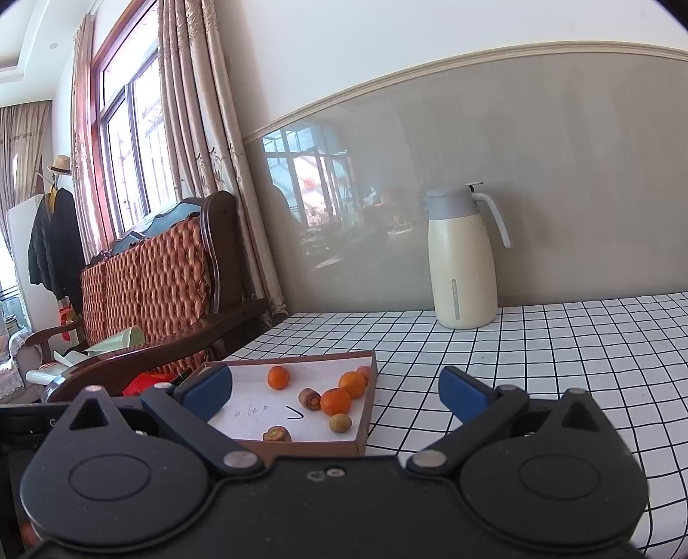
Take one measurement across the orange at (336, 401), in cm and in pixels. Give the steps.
Real size: about 4.2 cm
Endpoints: (320, 404), (351, 399)
Apparent size = sqrt((351 - 320)^2 + (404 - 399)^2) = 31 px
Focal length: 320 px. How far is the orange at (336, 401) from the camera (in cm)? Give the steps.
Distance = focal length * real size / apparent size = 320 * 4.2 / 31 = 43.4 cm
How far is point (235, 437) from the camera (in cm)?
41.1
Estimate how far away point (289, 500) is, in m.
0.046
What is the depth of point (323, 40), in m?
0.678
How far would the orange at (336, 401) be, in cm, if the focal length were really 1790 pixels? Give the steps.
Distance = focal length * real size / apparent size = 1790 * 4.2 / 31 = 242.5 cm
